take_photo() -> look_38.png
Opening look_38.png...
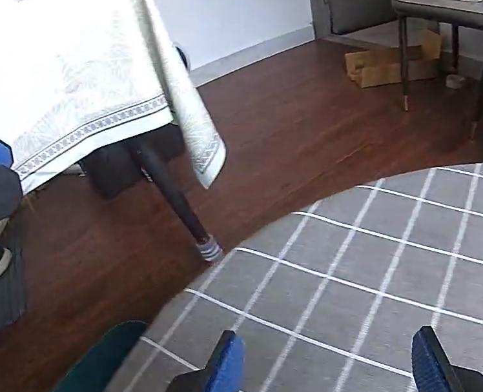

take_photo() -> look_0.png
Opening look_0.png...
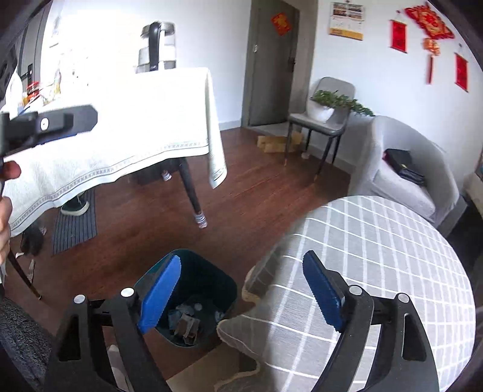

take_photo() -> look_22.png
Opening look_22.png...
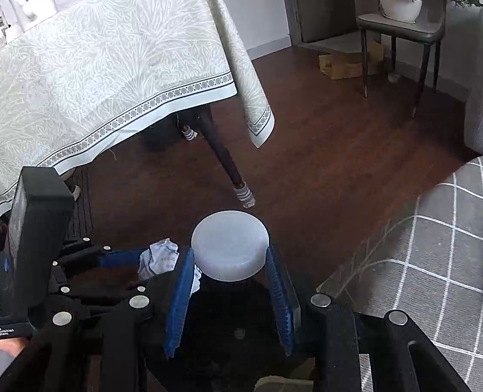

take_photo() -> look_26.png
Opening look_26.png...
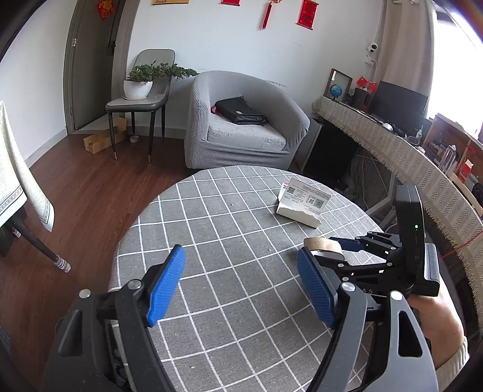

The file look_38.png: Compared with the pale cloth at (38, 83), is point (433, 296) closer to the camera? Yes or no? Yes
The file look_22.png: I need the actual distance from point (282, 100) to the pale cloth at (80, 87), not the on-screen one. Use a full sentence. From point (282, 100) to the pale cloth at (80, 87) it is 114.3 centimeters.
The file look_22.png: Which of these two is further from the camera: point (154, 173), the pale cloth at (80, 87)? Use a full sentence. Depth comparison of point (154, 173) and the pale cloth at (80, 87): the farther is point (154, 173).
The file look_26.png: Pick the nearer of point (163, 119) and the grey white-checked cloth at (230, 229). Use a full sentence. From the camera's viewpoint, the closer of point (163, 119) and the grey white-checked cloth at (230, 229) is the grey white-checked cloth at (230, 229).
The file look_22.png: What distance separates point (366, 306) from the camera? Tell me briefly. The depth of point (366, 306) is 12.7 centimeters.
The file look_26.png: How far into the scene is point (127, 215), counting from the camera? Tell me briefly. From the lens, point (127, 215) is about 83.3 centimeters away.
